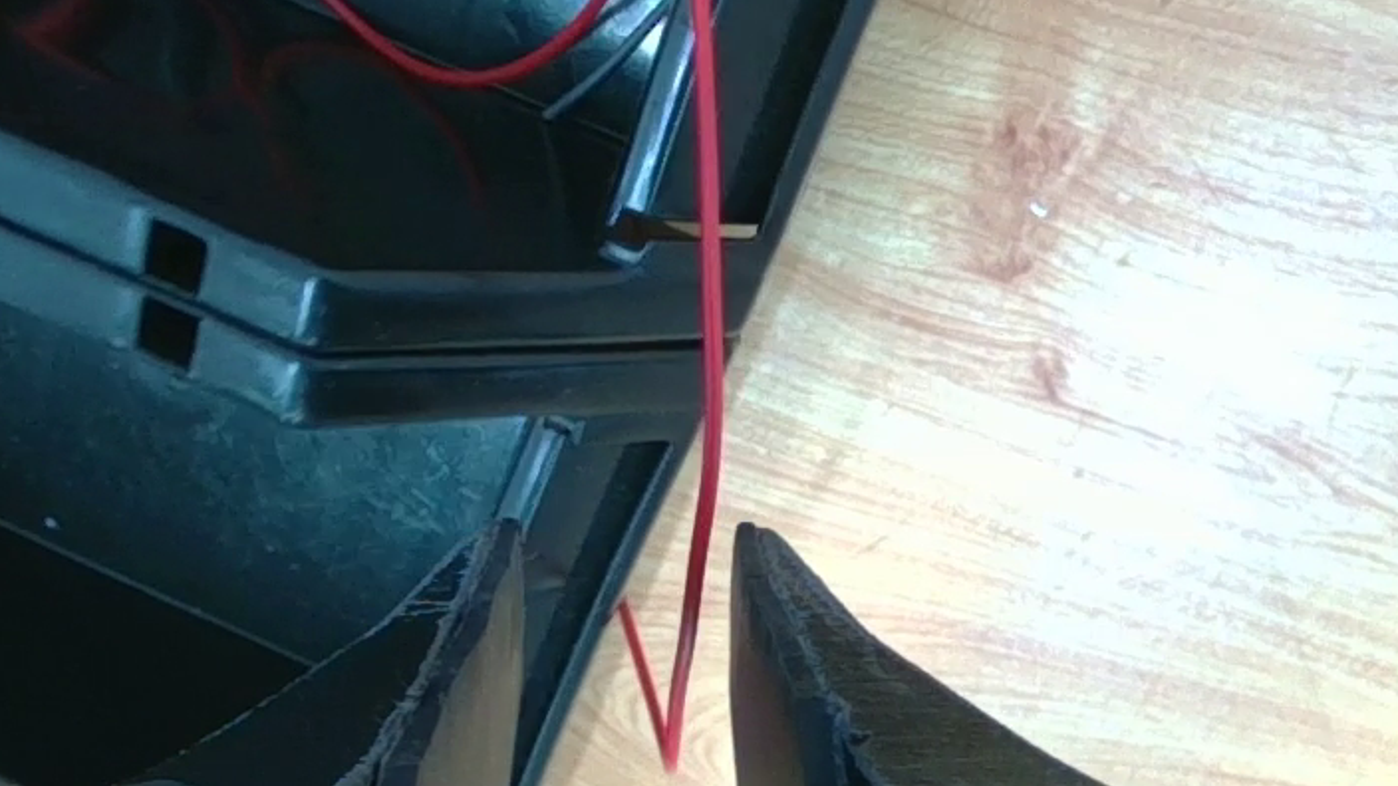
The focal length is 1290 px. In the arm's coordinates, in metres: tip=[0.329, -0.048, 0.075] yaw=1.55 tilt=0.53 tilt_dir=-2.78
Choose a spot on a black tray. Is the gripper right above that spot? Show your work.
Black tray: pixel (90, 445)
Going straight down, the gripper lands at: (681, 442)
Offset right in the image ~ -0.119 m
Offset up in the image ~ -0.027 m
Image right, in the arm's axes = (cos(yaw), sin(yaw)) = (cos(1.55), sin(1.55)) = (0.021, 1.000)
Image up, in the arm's axes = (-sin(yaw), cos(yaw)) = (-1.000, 0.021)
Move = offset right * image right + offset up * image up = -0.119 * (0.021, 1.000) + (-0.027) * (-1.000, 0.021) = (0.025, -0.120) m
Target = tip + move = (0.329, -0.048) + (0.025, -0.120) = (0.354, -0.168) m
Length of the move = sqrt(0.025**2 + (-0.120)**2) = 0.123 m
Lined up (within 0.02 m)? 0.123 >= 0.02, so no
